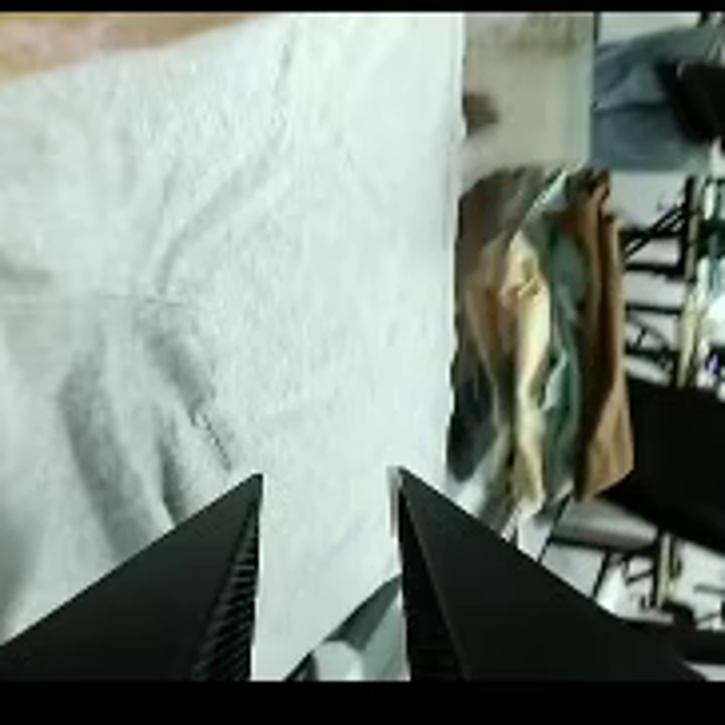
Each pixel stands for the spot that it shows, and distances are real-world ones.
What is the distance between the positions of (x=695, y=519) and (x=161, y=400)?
71.51 inches

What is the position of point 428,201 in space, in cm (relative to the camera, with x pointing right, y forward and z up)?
(4.8, 69.9, 11.8)

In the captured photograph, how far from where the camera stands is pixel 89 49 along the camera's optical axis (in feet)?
1.16

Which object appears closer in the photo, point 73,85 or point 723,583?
point 73,85

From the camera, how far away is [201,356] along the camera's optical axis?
44.1 centimetres

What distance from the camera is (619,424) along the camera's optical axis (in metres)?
1.03

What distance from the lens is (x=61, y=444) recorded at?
0.36 m

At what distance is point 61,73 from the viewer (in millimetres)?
340

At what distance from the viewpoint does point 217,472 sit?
0.47m

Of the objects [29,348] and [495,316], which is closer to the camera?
[29,348]

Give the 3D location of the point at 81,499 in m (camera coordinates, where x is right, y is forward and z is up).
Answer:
(-0.110, 0.371, -0.054)

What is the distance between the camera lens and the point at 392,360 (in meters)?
0.67

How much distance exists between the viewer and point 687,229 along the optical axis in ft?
8.18

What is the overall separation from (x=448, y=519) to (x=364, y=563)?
0.54 m

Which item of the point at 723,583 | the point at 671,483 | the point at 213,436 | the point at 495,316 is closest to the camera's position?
the point at 213,436

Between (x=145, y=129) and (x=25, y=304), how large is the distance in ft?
0.32

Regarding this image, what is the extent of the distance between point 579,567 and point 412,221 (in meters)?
2.96

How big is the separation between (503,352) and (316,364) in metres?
0.42

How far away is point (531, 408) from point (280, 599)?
0.49 m

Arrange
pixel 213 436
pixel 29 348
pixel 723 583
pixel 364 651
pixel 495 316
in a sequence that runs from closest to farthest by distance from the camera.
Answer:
pixel 29 348 → pixel 213 436 → pixel 364 651 → pixel 495 316 → pixel 723 583

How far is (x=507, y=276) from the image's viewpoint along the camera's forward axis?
35.24 inches

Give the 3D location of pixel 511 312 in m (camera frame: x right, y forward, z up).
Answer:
(0.141, 0.911, 0.047)
